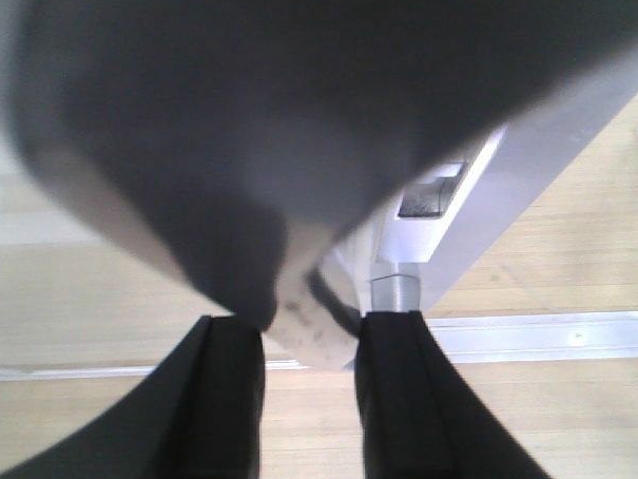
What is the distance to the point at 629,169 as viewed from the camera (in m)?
1.094

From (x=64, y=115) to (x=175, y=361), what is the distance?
0.178 feet

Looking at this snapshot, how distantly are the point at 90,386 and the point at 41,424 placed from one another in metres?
0.115

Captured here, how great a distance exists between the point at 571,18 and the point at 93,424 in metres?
0.080

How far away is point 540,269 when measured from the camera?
3.414ft

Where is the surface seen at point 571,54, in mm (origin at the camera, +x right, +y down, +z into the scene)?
(55, -41, 115)

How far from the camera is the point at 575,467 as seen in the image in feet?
3.039

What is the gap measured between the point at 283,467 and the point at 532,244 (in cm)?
64.0

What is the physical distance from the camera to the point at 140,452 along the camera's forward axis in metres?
0.066

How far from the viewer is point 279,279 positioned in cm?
8.9

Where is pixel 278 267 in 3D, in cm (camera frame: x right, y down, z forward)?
(-0.7, 0.5, 8.9)

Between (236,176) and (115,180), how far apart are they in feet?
0.120

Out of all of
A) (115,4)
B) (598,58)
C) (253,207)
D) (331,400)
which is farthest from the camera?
(331,400)

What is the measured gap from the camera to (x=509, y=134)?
11.4 centimetres

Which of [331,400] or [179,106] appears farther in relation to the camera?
[331,400]

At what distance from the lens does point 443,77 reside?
0.237 ft

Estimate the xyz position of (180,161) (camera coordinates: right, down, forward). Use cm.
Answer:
(-1.9, -1.1, 7.1)

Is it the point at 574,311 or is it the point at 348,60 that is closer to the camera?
the point at 348,60

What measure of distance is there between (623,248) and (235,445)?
3.767 feet

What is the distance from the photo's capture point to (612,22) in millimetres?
83

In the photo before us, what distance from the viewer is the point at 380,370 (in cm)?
8.8

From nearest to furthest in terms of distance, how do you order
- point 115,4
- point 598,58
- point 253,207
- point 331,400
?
point 115,4, point 253,207, point 598,58, point 331,400

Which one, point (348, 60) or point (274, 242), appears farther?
point (274, 242)
